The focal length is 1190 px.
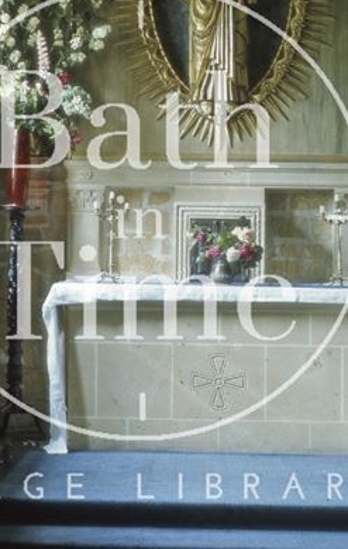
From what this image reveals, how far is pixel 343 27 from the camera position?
790cm

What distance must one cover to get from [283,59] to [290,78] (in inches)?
5.1

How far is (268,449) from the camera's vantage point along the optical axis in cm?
695

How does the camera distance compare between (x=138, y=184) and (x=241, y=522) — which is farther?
(x=138, y=184)

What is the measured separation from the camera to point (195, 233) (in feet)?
24.3

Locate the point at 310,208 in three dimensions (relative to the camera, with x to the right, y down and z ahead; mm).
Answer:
(927, -450, 8083)

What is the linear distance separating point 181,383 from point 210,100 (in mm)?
2003

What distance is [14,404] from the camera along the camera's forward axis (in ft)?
24.6

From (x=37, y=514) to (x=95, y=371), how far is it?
1.39 m

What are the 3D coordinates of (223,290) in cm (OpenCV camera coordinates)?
(29, 9, 691)

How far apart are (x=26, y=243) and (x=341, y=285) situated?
6.69 feet

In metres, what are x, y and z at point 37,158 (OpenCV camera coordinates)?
(-0.92, -0.77, 7.92)

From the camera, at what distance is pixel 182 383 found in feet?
22.8

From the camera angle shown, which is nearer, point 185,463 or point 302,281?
point 185,463

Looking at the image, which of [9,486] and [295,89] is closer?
[9,486]

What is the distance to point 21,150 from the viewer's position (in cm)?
743

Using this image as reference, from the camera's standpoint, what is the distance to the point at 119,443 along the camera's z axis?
700 cm

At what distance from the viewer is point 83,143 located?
785 centimetres

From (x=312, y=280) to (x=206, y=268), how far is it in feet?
3.33

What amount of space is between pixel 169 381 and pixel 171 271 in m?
1.19

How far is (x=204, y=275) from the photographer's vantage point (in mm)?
7287
